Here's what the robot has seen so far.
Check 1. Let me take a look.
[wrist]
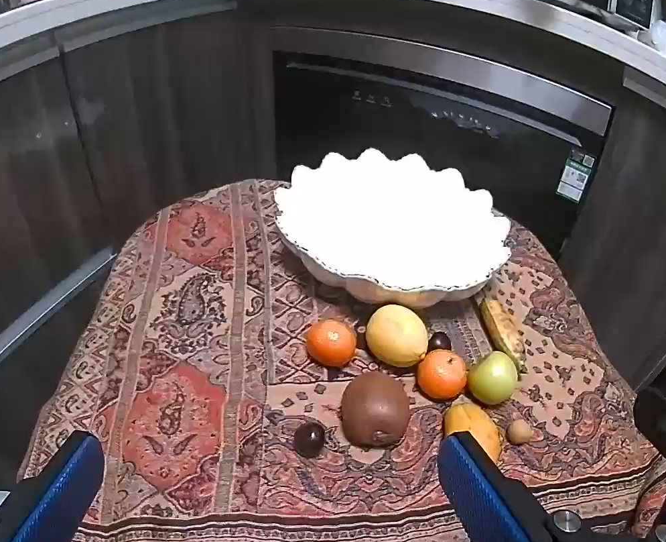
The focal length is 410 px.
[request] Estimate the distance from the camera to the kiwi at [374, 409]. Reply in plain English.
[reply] From where the picture was taken, the kiwi at [374, 409] is about 30.8cm away.
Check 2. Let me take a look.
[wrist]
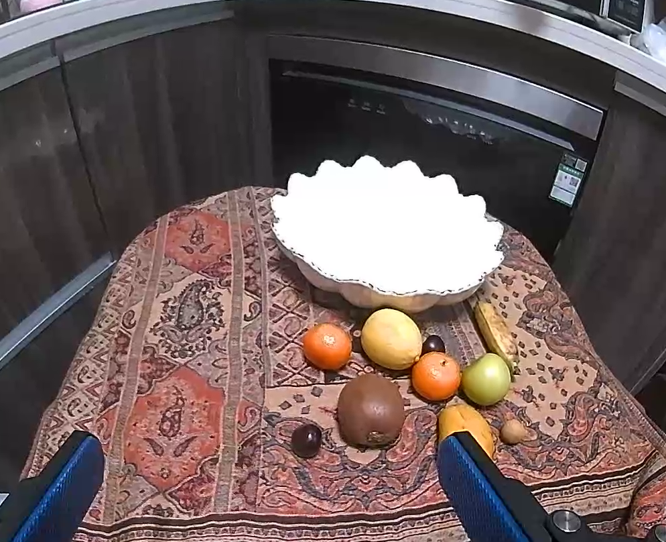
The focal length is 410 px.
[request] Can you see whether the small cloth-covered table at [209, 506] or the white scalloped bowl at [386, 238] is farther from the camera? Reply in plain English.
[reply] Out of the small cloth-covered table at [209, 506] and the white scalloped bowl at [386, 238], the one further from the camera is the white scalloped bowl.
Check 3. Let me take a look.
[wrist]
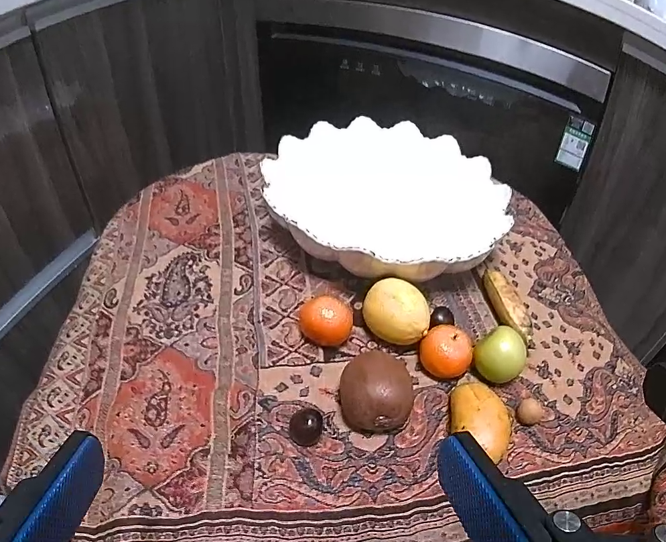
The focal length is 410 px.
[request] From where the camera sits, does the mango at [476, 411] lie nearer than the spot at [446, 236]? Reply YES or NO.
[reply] YES
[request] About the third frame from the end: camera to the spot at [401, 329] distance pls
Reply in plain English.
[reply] The distance from the camera to the spot at [401, 329] is 36.8cm.
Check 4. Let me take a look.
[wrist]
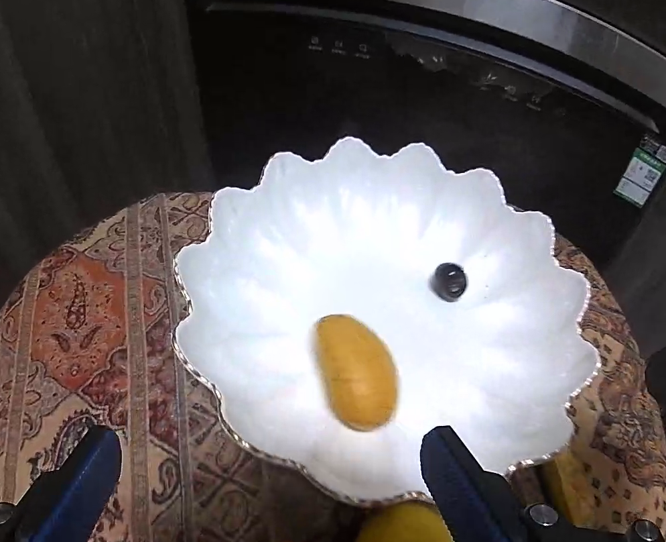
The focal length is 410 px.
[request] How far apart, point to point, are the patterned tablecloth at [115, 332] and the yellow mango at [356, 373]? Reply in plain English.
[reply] From the patterned tablecloth at [115, 332] to the yellow mango at [356, 373] it is 19.0cm.
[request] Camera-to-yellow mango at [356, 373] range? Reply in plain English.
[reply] From the viewpoint of this photo, the yellow mango at [356, 373] is 23.9cm away.
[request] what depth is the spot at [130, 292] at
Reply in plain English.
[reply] The range from the camera to the spot at [130, 292] is 31.3cm.
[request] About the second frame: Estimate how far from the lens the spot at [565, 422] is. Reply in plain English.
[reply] Relative to the camera, the spot at [565, 422] sits at a depth of 35.6cm.
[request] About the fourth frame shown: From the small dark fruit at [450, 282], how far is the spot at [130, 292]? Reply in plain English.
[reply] Straight-line distance, the small dark fruit at [450, 282] to the spot at [130, 292]: 25.8cm.
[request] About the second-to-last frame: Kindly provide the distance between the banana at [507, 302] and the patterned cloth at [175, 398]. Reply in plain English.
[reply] From the banana at [507, 302] to the patterned cloth at [175, 398] it is 32.2cm.
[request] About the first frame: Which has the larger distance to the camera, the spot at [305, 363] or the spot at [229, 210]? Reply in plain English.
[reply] Of the two, the spot at [305, 363] and the spot at [229, 210], the farther is the spot at [229, 210].
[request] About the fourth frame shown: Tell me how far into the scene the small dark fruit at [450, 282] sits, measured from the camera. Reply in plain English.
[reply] Measured from the camera, the small dark fruit at [450, 282] is 30.8cm away.
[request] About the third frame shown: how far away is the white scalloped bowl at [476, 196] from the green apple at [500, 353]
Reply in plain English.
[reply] The real-world distance between the green apple at [500, 353] and the white scalloped bowl at [476, 196] is approximately 23.1cm.
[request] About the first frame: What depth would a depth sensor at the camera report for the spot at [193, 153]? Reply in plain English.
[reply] The estimated depth of the spot at [193, 153] from the camera is 68.6cm.
